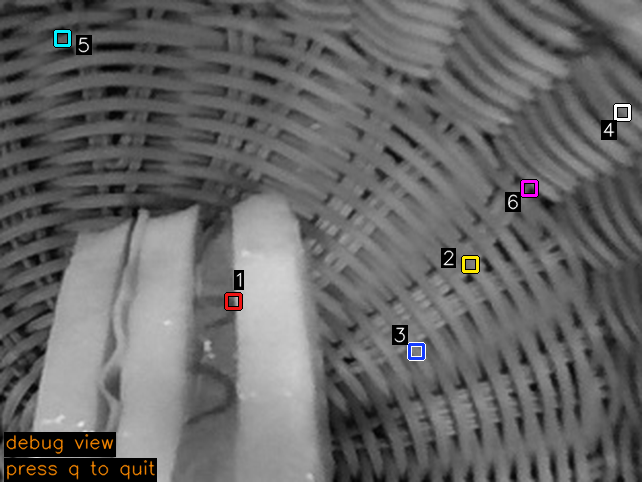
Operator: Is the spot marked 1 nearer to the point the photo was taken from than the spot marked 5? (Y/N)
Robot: Y
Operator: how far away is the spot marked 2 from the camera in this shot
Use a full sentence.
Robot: The z-distance from the camera to the spot marked 2 is 17.2 cm.
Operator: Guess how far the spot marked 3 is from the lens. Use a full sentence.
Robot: Seen from the camera, the spot marked 3 lies at a depth of 17.5 cm.
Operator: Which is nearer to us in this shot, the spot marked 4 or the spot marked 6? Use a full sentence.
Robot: The spot marked 4 and the spot marked 6 differ in depth, and the closer of them is the spot marked 4.
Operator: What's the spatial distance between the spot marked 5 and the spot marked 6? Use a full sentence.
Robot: distance from the spot marked 5 to the spot marked 6 is roughly 10.2 cm
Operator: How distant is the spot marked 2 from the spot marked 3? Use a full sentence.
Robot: distance from the spot marked 3 to the spot marked 2 is roughly 2.2 cm
